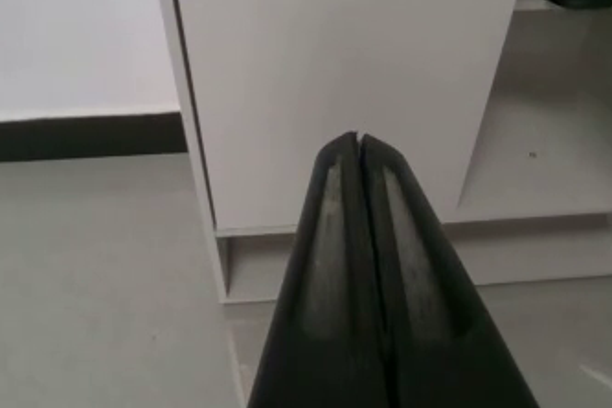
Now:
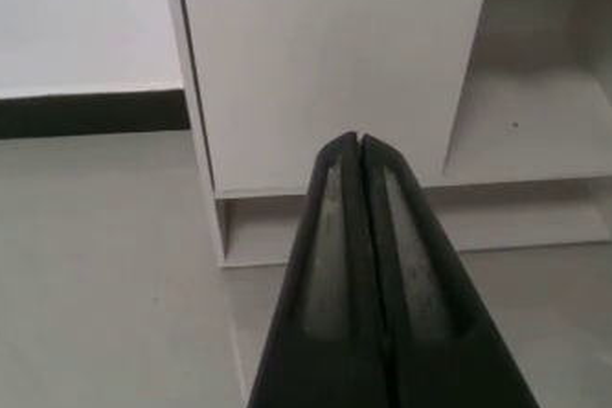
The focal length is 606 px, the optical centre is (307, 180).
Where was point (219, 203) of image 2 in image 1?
[220, 240]
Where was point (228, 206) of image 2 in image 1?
[230, 243]
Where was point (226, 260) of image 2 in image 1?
[228, 296]
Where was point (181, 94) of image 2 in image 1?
[177, 117]
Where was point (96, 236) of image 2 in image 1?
[91, 268]
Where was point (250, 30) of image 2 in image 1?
[255, 67]
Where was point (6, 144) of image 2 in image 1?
out of view
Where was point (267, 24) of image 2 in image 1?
[273, 61]
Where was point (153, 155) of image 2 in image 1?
[152, 180]
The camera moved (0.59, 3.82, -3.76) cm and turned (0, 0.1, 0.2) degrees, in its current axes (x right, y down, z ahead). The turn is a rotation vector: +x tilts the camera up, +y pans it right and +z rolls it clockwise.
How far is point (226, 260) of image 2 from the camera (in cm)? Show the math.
In image 1: (228, 296)
Lens distortion: small
Corrected for the turn = (228, 296) rotated by (0, -0.1, -0.2) degrees = (227, 296)
Shift in y = 296 - 260 = 36 px
Pixels from centre = 296 - 180 = 116 px
Depth = (focal length × move down - pixels from centre × move ahead) / shift = (606 × 3.82 - 116 × (-3.76)) / 36 = (2314.92 - (-436.16)) / 36 = 2751.08 / 36 = 76.4 cm
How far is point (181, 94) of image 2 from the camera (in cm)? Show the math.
In image 1: (177, 117)
Lens distortion: small
Corrected for the turn = (177, 117) rotated by (0, -0.1, -0.2) degrees = (176, 117)
Shift in y = 117 - 94 = 23 px
Pixels from centre = 117 - 180 = -63 px
Depth = (focal length × move down - pixels from centre × move ahead) / shift = (606 × 3.82 - (-63) × (-3.76)) / 23 = (2314.92 - 236.88) / 23 = 2078.04 / 23 = 90.3 cm
